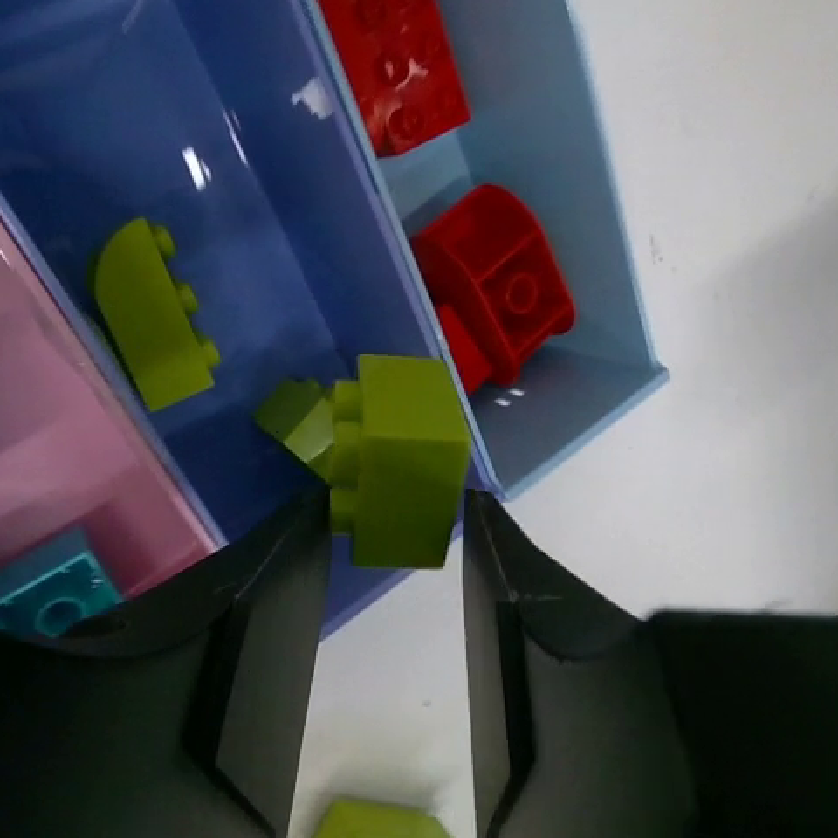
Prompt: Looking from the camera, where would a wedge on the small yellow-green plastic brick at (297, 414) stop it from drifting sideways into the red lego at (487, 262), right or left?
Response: right

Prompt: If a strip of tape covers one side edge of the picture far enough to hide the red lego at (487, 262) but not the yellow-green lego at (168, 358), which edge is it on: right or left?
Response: right

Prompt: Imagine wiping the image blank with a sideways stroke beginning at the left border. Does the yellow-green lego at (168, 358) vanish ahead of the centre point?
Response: yes

